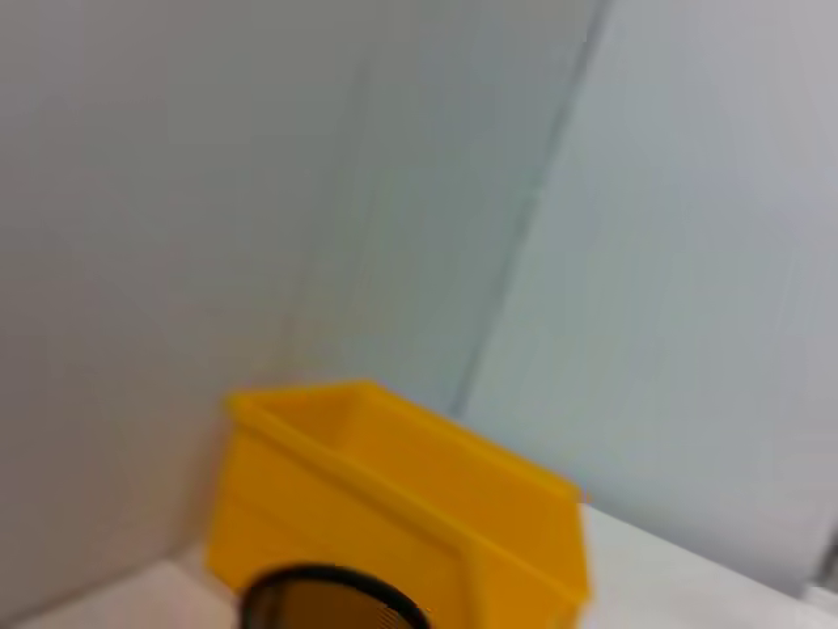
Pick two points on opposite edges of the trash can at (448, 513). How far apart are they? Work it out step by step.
True span: about 23.0 cm
Edge pixels: (220, 472), (582, 537)
Span in the image = sqrt((582 - 220)^2 + (537 - 472)^2) = 368 px
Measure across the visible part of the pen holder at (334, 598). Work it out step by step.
True span: about 7.3 cm
Edge pixels: (241, 596), (406, 596)
Span in the image = 406 - 241 = 165 px
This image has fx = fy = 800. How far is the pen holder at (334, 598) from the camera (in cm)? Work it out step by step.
Depth = focal length * true span / span in the image = 800 * 7.3 / 165 = 35.4 cm
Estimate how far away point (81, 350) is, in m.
0.387
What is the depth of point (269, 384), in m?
0.542
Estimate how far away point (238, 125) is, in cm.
42.4
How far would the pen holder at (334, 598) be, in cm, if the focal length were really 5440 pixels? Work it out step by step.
Depth = focal length * true span / span in the image = 5440 * 7.3 / 165 = 240.7 cm
